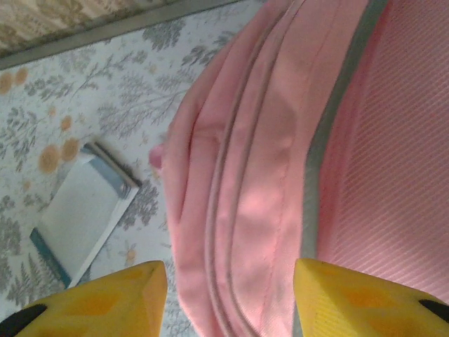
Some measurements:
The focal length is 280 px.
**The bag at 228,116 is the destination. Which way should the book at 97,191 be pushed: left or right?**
Right.

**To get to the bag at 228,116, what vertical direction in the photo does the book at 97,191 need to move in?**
Up.

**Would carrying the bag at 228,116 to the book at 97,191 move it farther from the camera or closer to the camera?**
Farther.

